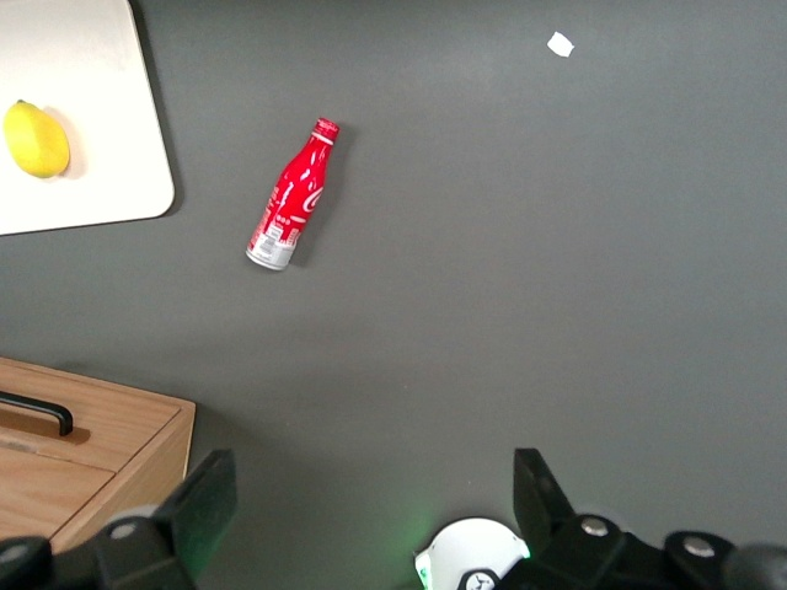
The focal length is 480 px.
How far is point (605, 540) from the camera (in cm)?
9.0
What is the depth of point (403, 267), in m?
0.624
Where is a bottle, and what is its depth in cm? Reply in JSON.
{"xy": [299, 187], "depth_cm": 55.1}
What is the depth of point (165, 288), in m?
0.633
